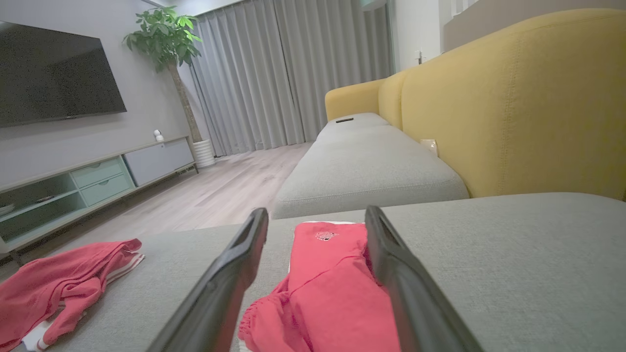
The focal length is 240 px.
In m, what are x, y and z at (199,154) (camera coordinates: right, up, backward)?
(-1.566, 0.576, -3.314)

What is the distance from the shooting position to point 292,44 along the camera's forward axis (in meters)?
3.427

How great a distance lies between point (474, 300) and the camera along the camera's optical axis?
0.227 metres

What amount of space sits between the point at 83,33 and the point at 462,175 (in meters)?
3.370

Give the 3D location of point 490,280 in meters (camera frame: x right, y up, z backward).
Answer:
(0.183, -0.088, -0.244)

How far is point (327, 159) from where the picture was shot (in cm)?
91.4

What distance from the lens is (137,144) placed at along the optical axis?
105.98 inches

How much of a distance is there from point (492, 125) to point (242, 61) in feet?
12.721

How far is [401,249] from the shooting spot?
0.080 metres

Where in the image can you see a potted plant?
(166, 44)

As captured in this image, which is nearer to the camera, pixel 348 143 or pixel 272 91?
pixel 348 143

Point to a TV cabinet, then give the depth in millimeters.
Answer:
[92,181], 1857 millimeters

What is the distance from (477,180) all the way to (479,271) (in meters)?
0.445

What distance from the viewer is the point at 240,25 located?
3424 millimetres

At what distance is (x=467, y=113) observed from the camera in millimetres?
629

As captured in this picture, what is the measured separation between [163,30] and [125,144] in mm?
1442

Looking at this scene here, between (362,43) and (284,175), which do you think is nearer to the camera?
(284,175)

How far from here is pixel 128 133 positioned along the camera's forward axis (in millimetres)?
2602

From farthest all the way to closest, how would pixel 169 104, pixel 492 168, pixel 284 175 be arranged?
pixel 169 104 → pixel 284 175 → pixel 492 168
